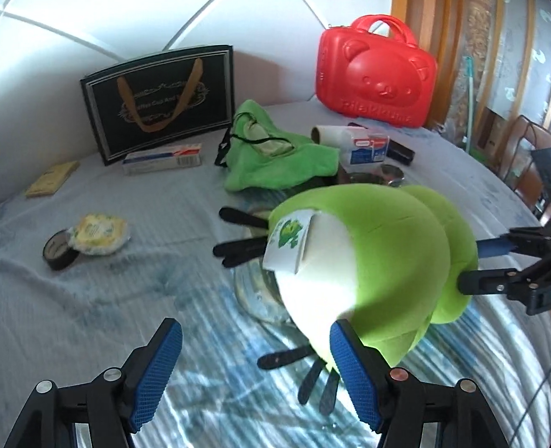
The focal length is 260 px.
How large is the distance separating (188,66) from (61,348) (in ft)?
1.500

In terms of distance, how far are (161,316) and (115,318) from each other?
0.160 feet

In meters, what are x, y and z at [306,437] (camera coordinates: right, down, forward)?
(0.026, 0.154, 0.139)

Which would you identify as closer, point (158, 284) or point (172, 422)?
point (172, 422)

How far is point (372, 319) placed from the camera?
0.378 feet

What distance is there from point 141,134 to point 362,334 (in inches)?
18.26

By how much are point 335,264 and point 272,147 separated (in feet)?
0.889

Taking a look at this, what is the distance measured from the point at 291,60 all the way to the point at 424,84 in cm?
35.2

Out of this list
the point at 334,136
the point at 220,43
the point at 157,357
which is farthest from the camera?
the point at 220,43

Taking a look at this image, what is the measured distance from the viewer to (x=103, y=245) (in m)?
0.243

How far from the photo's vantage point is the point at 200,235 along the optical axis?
0.920ft

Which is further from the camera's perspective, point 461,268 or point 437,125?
point 437,125

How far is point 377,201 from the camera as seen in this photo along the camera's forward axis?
5.17 inches

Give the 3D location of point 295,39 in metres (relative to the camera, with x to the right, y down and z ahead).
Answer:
(0.064, -0.506, 0.569)

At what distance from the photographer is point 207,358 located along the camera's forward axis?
0.597 ft

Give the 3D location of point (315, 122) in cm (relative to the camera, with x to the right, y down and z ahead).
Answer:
(9.3, -23.5, 55.7)

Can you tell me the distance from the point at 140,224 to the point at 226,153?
153 millimetres

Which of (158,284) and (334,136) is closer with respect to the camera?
(158,284)

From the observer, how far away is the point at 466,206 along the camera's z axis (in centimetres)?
37.5

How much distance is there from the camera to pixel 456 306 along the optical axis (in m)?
0.167

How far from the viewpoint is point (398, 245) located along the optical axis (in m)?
0.118

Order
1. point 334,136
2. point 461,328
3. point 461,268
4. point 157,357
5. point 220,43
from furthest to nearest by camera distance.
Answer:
point 220,43
point 334,136
point 461,328
point 461,268
point 157,357

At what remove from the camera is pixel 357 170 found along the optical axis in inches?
16.02
